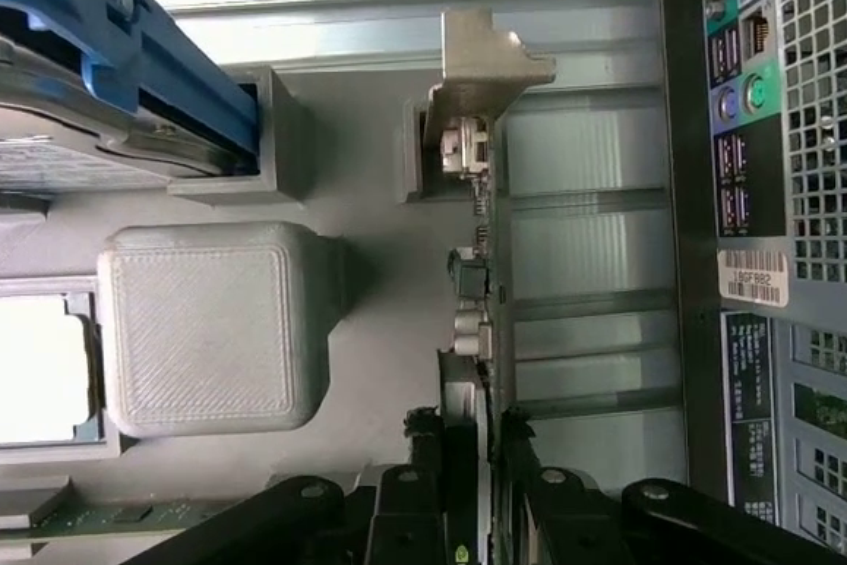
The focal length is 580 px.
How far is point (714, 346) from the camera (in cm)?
20.9
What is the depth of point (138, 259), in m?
0.07
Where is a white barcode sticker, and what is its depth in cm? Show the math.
Position in the image: (751, 274)
Opposite edges: (752, 251), (752, 302)
Span in pixels = 302 - 251 = 51 px
True span ≈ 1.7 cm
Depth = focal length * true span / span in pixels = 580 * 1.7 / 51 = 19.3 cm
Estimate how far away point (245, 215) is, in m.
0.21
